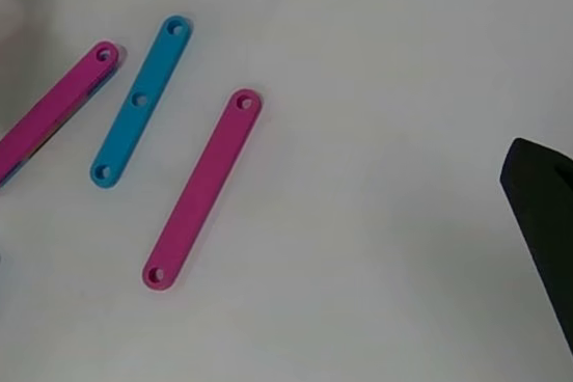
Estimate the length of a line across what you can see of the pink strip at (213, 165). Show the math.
True size ≈ 13.0 cm
Edge pixels: (152, 289), (252, 90)
Size in the image = √((252 - 152)² + (289 - 90)²) = 223 px
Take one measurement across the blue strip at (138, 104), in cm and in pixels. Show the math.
True size ≈ 12.0 cm
Edge pixels: (98, 186), (182, 18)
Size in the image = √((182 - 98)² + (186 - 18)²) = 188 px
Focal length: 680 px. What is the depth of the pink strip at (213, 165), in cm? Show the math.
Depth = focal length × true size / size in the image = 680 × 13.0 / 223 = 39.6 cm
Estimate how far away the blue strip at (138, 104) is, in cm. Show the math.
Depth = focal length × true size / size in the image = 680 × 12.0 / 188 = 43.4 cm
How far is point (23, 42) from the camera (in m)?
0.47
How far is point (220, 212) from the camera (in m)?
0.39
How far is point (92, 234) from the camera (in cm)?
41.5
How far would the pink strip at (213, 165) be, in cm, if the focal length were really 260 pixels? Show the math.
Depth = focal length × true size / size in the image = 260 × 13.0 / 223 = 15.2 cm
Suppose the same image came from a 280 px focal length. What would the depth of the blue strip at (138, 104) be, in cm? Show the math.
Depth = focal length × true size / size in the image = 280 × 12.0 / 188 = 17.9 cm
